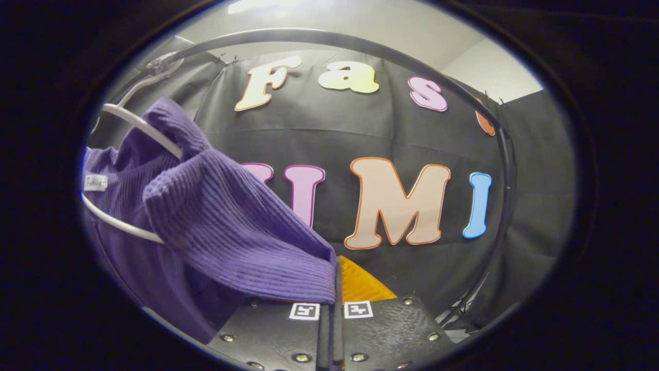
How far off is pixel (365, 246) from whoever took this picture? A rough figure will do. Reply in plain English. Its depth is about 46 cm.
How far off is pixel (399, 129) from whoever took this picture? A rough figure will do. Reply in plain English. Its depth is about 48 cm.
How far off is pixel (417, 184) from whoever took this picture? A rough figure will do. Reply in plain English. Its depth is about 45 cm.
